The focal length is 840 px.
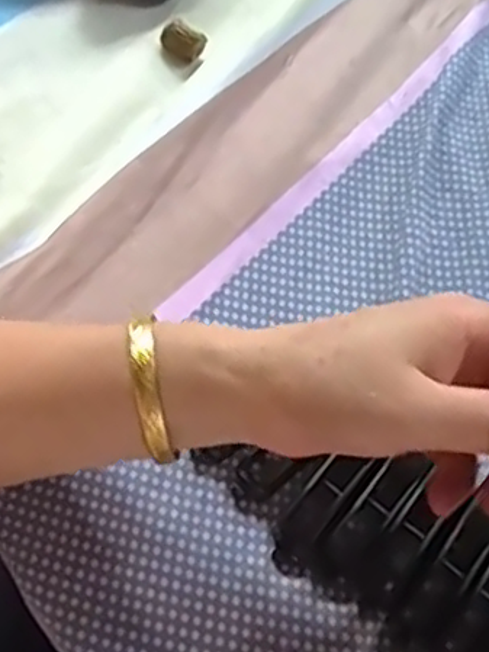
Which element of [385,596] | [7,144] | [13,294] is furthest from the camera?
[7,144]

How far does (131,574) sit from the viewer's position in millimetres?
348

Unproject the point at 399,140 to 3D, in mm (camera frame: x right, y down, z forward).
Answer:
(83, -99, 441)

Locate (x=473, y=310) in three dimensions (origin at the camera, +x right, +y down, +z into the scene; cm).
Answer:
(7.5, -0.6, 27.8)

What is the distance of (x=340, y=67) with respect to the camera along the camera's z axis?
464 mm

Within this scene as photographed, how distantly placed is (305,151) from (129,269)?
0.11 m

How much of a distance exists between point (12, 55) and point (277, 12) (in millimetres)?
155

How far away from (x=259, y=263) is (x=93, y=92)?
0.14 m

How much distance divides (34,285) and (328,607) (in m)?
0.19

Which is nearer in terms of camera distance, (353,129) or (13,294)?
(13,294)

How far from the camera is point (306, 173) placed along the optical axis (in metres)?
0.43

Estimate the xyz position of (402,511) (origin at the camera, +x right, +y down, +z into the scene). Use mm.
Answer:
(63, 74, 345)

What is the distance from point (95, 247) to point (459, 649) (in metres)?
0.24

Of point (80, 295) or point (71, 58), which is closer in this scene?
point (80, 295)

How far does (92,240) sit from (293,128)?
0.12 metres

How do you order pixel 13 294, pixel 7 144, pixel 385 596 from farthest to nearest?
pixel 7 144, pixel 13 294, pixel 385 596

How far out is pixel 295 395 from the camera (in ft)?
0.88

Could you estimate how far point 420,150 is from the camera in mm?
436

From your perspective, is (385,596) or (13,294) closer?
(385,596)

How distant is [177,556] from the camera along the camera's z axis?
13.84 inches

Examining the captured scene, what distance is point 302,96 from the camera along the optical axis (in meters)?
0.45

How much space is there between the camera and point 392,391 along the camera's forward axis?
0.26 meters

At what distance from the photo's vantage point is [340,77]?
0.46 meters
